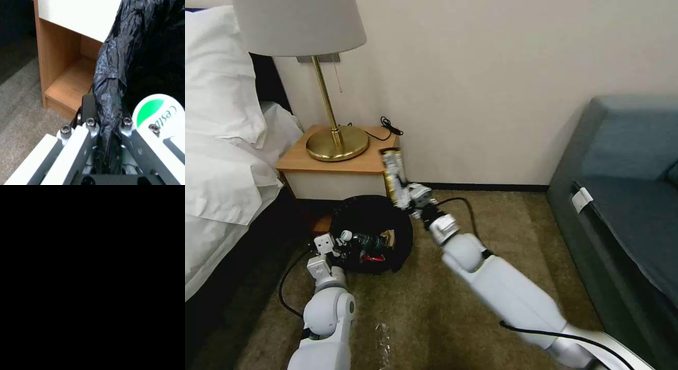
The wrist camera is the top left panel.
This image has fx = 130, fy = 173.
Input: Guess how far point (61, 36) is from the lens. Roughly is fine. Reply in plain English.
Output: It's about 48 cm away.
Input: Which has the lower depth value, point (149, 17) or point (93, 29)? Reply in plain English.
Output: Point (149, 17), I think.
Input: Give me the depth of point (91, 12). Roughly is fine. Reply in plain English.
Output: Close to 25 cm.
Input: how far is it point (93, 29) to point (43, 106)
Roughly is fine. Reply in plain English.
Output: Close to 36 cm.
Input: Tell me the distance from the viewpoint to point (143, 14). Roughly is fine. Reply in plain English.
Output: It's 11 cm away.
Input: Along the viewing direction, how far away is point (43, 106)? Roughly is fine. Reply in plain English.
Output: It's 52 cm away.
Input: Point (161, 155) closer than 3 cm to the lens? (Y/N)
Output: N
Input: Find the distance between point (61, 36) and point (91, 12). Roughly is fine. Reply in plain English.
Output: Roughly 26 cm in a straight line.
